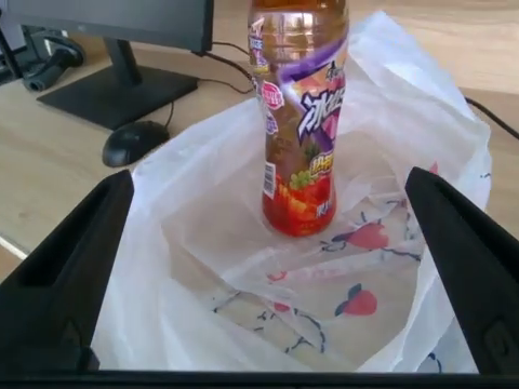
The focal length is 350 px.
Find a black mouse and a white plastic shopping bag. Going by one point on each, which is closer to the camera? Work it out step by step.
Black mouse: pixel (137, 136), depth ≈ 39.3 cm
White plastic shopping bag: pixel (237, 297), depth ≈ 23.6 cm
Compare the depths: 23.6 < 39.3
Answer: white plastic shopping bag
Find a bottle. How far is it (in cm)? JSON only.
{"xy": [296, 27], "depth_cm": 18.4}
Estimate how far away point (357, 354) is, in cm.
20.3
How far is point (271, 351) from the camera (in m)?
0.209
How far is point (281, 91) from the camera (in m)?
0.207
